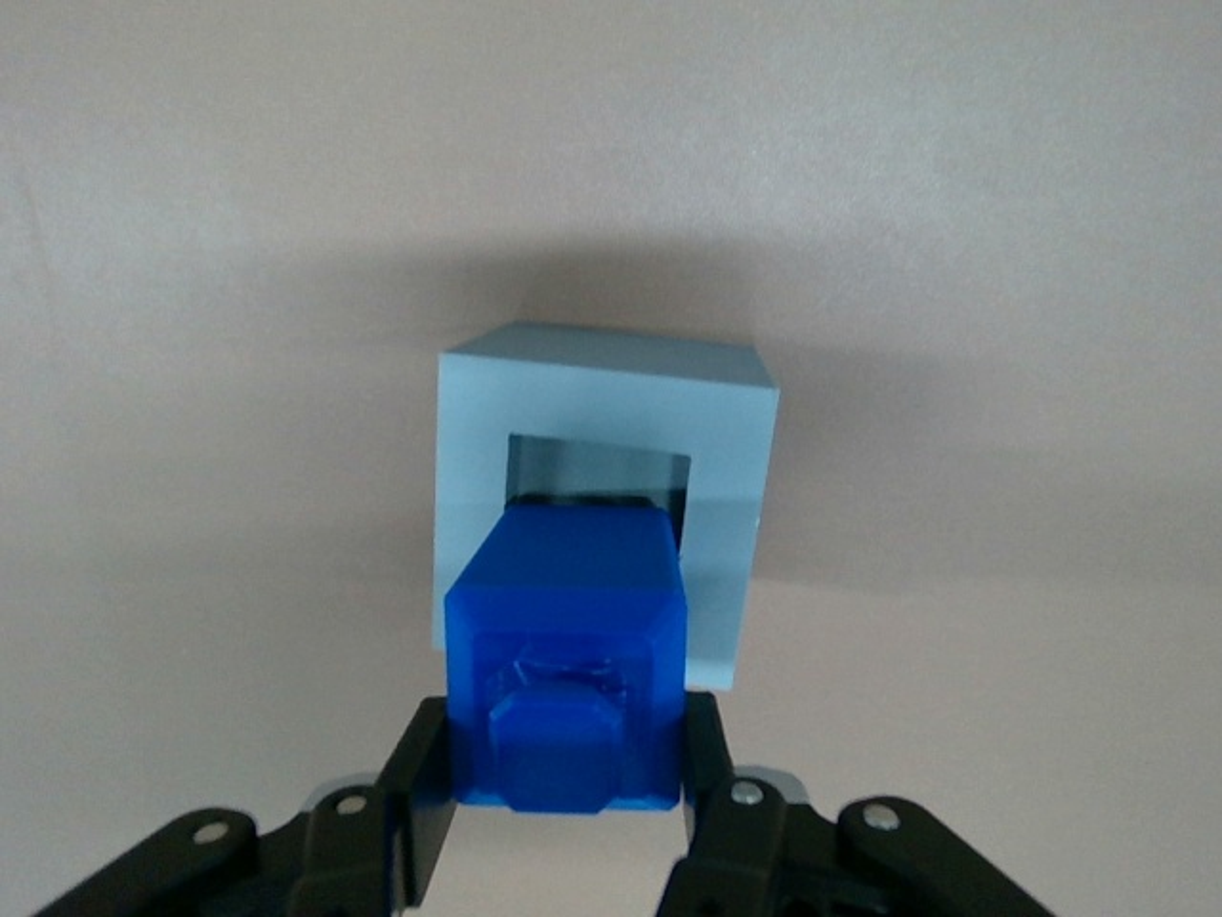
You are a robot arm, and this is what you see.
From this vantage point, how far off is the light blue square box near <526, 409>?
20.4 cm
